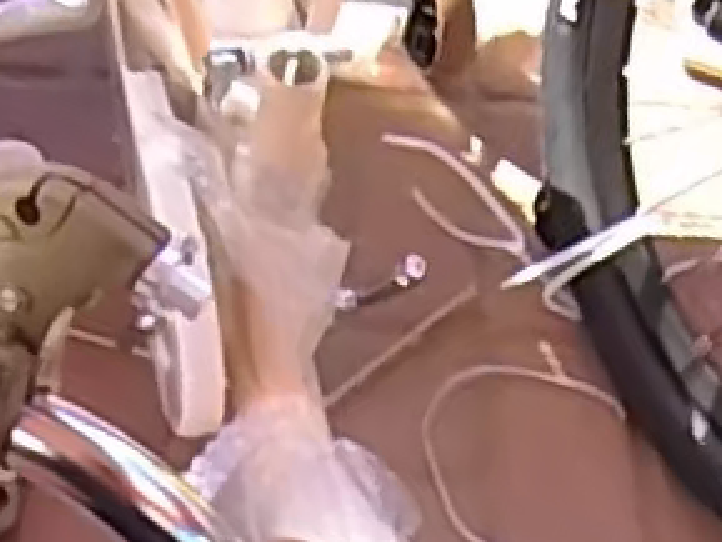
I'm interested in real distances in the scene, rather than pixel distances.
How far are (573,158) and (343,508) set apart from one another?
36.2 centimetres

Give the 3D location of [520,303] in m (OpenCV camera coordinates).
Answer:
(0.107, 0.021, 0.989)

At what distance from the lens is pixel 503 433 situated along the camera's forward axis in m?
0.955

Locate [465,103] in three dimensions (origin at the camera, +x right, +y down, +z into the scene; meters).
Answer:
(0.077, -0.123, 1.063)

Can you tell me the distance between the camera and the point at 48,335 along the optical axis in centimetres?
34.1

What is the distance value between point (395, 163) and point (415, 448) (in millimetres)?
192

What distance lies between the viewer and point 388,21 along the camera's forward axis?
3.455 ft

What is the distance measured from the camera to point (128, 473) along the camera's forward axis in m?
0.373

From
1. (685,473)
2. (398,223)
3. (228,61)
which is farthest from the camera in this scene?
(398,223)

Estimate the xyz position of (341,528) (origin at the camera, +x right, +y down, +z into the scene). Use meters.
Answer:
(-0.009, 0.113, 0.654)

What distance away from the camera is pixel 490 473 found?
0.941 m

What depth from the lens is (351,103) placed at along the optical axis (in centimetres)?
104.3

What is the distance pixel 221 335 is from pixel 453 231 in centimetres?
25.4

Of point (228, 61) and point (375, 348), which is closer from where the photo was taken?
point (228, 61)

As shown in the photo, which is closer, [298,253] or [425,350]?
[298,253]

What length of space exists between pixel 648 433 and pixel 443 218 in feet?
0.635

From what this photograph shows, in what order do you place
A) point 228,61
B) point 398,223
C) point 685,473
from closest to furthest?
point 228,61
point 685,473
point 398,223

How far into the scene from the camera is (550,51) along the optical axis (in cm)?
95.5

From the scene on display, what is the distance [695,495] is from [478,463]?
136 millimetres

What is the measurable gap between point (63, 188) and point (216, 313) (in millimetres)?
468

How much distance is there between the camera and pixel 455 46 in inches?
39.73

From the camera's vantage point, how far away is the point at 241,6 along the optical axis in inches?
30.53
